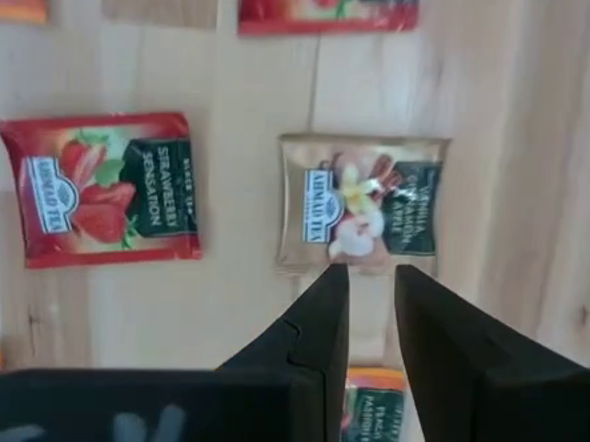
the red sachet at (103, 168) up/down offset (gripper frame): 0.006 m up
the tea packet at (362, 181) distance (gripper tips): 0.093 m
L/R of the red sachet at (103, 168) w.r.t. gripper: Left
end effector advance needed to reach the red sachet at (103, 168): 0.080 m
